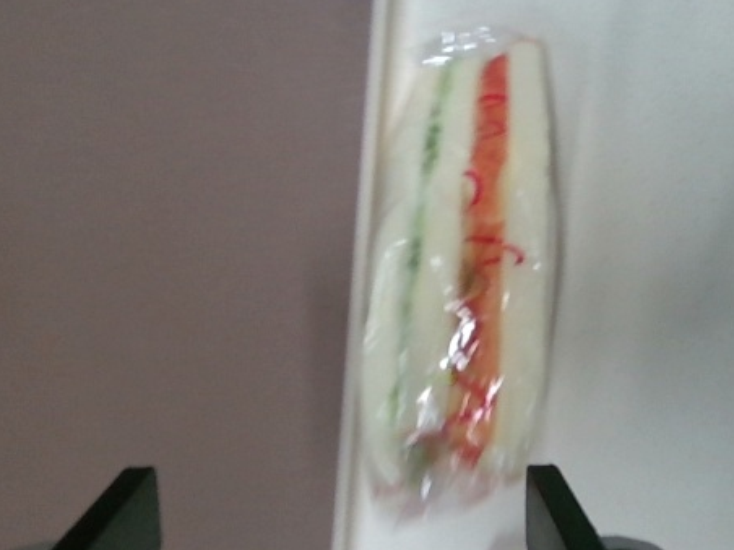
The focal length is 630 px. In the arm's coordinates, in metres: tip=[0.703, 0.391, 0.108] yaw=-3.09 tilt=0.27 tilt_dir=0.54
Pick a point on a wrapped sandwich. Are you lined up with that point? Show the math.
Wrapped sandwich: pixel (460, 281)
Where the gripper would land: (420, 333)
Error right in the image: about 0.015 m
Error up in the image: about 0.022 m
Image right, in the arm's axes = (cos(yaw), sin(yaw)) = (cos(-3.09), sin(-3.09)) = (-0.999, -0.052)
Image up, in the arm's axes = (-sin(yaw), cos(yaw)) = (0.052, -0.999)
Move = error right * image right + error up * image up = 0.015 * (-0.999, -0.052) + 0.022 * (0.052, -0.999) = (-0.014, -0.023) m
New position = tip + move = (0.703, 0.391) + (-0.014, -0.023) = (0.689, 0.368) m
Length of the move = sqrt((-0.014)^2 + (-0.023)^2) = 0.027 m
Lined up (within 0.02 m)? 0.027 >= 0.02, so no
